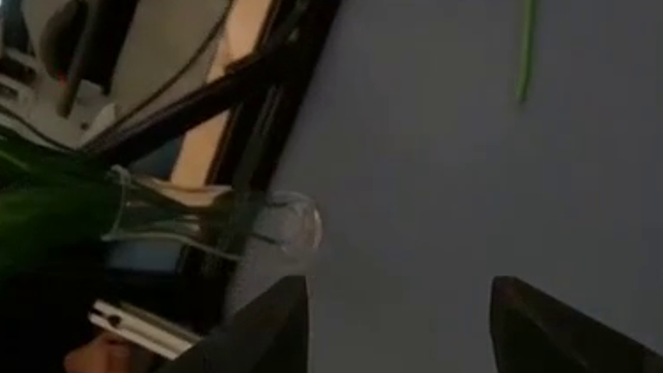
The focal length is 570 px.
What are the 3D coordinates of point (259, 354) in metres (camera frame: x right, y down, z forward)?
(-0.009, 0.021, 0.072)

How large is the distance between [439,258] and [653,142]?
0.129 m

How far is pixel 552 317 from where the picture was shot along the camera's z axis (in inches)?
3.32

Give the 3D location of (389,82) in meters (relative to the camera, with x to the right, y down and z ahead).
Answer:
(0.040, -0.070, 0.388)

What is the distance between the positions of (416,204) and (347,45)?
14.9 centimetres

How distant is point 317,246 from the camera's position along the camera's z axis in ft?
1.368

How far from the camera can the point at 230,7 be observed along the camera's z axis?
60.1 cm

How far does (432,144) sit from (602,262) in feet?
0.416

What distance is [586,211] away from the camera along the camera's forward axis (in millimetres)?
265

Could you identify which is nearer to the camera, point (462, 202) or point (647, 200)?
point (647, 200)

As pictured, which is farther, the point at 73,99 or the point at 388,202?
the point at 73,99

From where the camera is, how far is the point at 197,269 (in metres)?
0.502

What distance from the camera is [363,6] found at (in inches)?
16.75

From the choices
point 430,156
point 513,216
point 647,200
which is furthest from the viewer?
point 430,156

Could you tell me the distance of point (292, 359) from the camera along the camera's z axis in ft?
0.288

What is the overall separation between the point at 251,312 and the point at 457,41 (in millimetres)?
294

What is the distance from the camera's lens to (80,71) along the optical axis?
813 mm

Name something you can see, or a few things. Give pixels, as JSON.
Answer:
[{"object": "clear vase", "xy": [213, 225]}]
